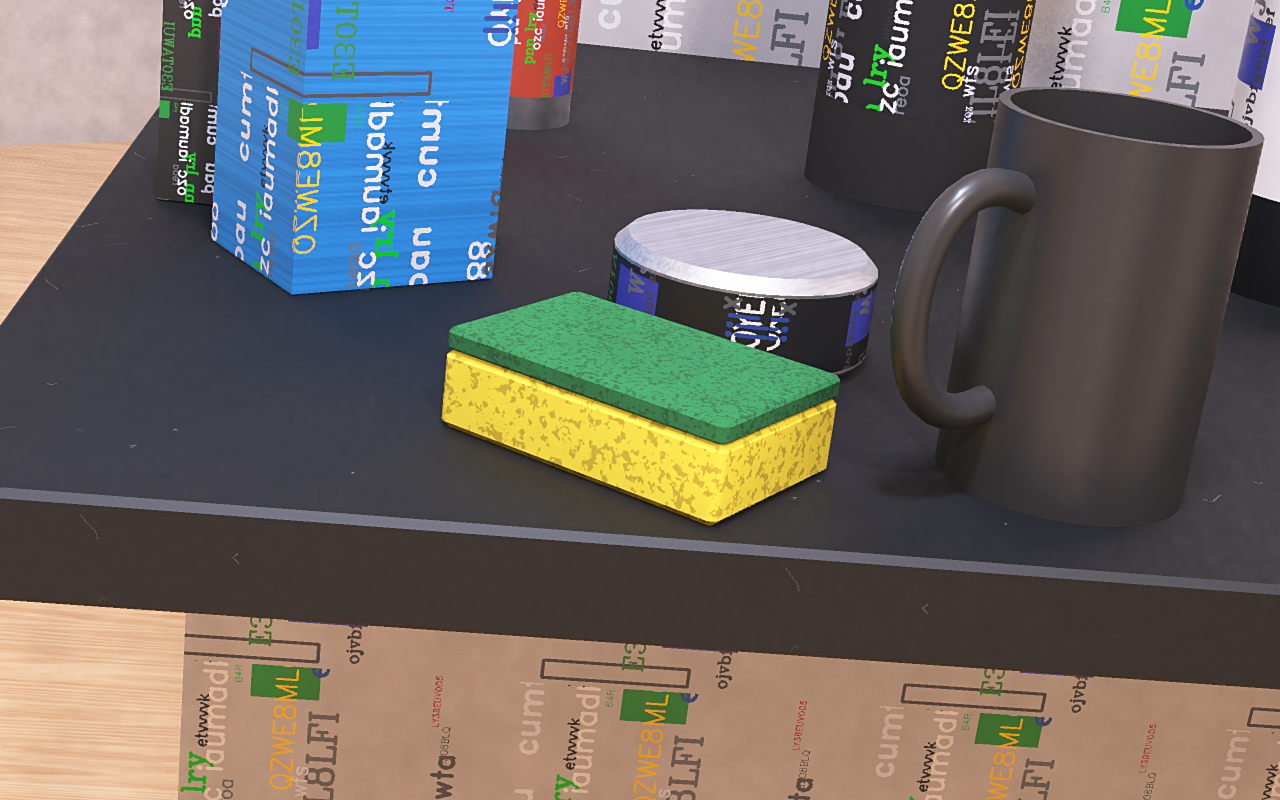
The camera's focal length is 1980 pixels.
> The can at (x=750, y=282) further away than the mug at (x=1080, y=302)?
Yes
> From where the camera stands, is the sponge at (x=640, y=404) or point (x=661, y=672) closer? Answer in a sentence.
Looking at the sponge at (x=640, y=404) and point (x=661, y=672), what sits nearer the lens is the sponge at (x=640, y=404).
> depth check: point (x=806, y=306) vs point (x=719, y=199), which is farther
Answer in a sentence.
Given point (x=806, y=306) and point (x=719, y=199), the farther one from the lens is point (x=719, y=199).
> Checking: how far is point (x=590, y=423) from my camera right now? Answer in a sentence.
Point (x=590, y=423) is at a depth of 0.516 meters.
> how far away is point (x=1106, y=218) from the camera in this shot
Answer in a sentence.
The estimated depth of point (x=1106, y=218) from the camera is 0.507 meters.
> Point (x=970, y=485) is less than 1 meter from camera, true?
Yes
> In the actual world, the can at (x=750, y=282) is how far from point (x=1106, y=218)? Answer in a sentence.
The real-world distance between the can at (x=750, y=282) and point (x=1106, y=218) is approximately 0.125 meters.
